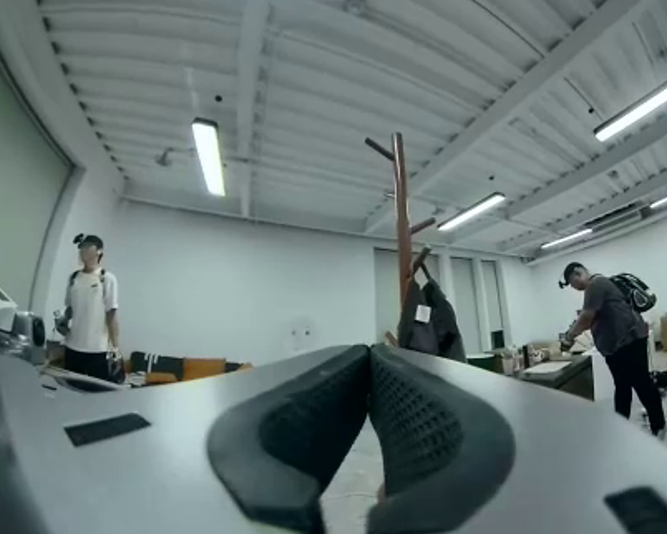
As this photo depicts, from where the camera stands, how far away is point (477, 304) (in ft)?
19.863

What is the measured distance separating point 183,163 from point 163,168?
43.5 cm

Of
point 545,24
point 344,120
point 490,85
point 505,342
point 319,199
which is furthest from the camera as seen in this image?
point 505,342

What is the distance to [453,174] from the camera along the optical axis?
3.190 m

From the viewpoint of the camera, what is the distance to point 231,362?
13.751 ft

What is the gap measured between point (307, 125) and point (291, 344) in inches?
142.80

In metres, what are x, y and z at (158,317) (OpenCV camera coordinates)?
(-2.953, 0.938, 3.936)

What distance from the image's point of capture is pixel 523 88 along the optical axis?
149.1 cm

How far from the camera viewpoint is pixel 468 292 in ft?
19.896

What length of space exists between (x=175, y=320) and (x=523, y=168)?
6.063 meters

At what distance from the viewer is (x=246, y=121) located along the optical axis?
2.194 meters

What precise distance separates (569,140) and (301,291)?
4.934 m

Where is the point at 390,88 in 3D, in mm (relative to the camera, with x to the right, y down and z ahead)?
(506, -1645, 1909)

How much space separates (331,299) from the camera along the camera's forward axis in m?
4.939

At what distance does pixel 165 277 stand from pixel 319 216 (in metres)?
2.975

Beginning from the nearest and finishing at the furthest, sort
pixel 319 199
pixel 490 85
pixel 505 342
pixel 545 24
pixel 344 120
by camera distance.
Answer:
1. pixel 545 24
2. pixel 490 85
3. pixel 344 120
4. pixel 319 199
5. pixel 505 342

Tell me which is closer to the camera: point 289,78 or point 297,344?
point 289,78

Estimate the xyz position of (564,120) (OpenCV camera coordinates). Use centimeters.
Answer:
(267.7, -160.2, 184.8)

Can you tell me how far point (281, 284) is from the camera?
4.648 meters

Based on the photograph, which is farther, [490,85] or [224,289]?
[224,289]

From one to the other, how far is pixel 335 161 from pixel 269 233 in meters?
2.149

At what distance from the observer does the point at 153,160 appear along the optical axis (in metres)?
3.057

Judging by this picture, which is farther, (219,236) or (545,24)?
(219,236)
